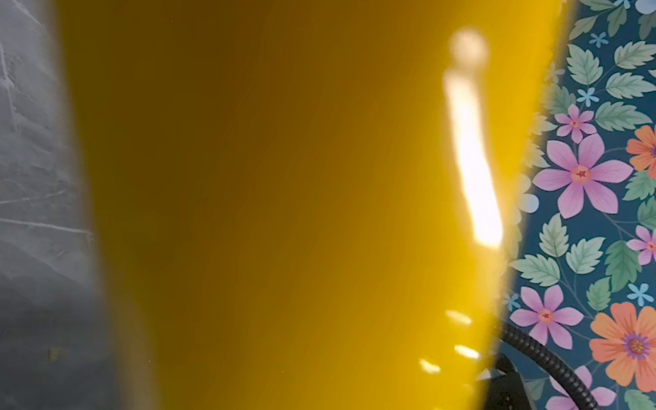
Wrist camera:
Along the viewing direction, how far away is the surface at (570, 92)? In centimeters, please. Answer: 78.5 centimetres.
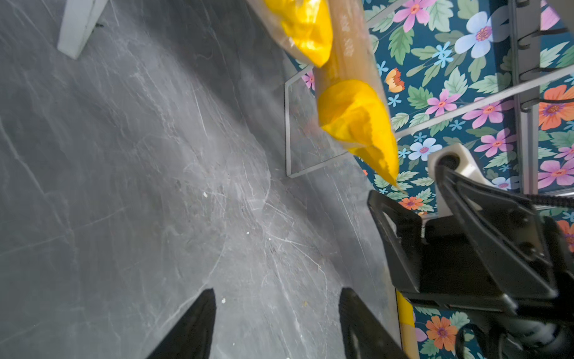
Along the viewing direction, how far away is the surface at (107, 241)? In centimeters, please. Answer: 15.5 centimetres.
